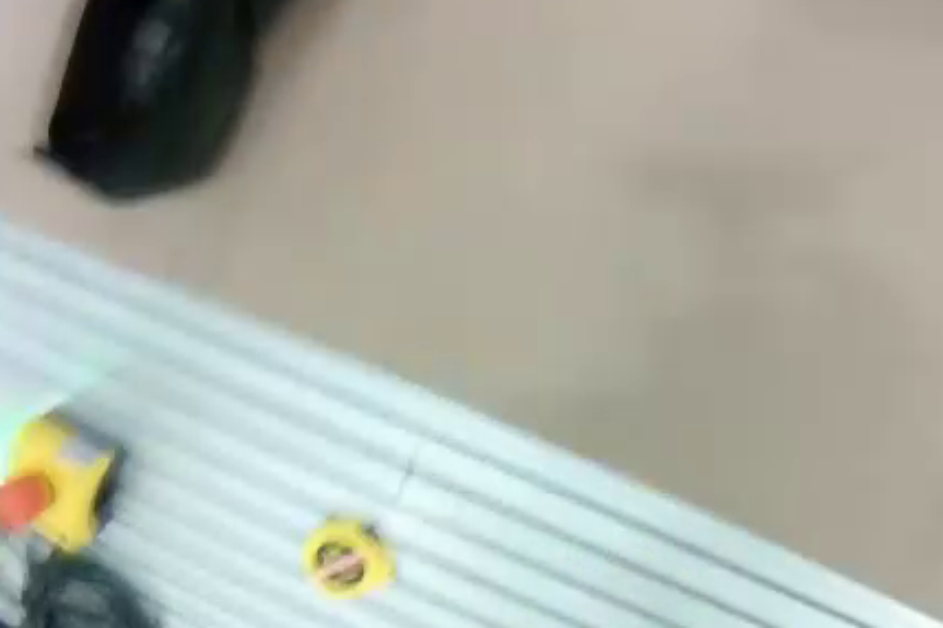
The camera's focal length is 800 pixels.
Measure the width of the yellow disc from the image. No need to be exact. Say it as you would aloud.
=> Six centimetres
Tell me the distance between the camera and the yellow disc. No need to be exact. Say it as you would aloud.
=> Fifty-six centimetres
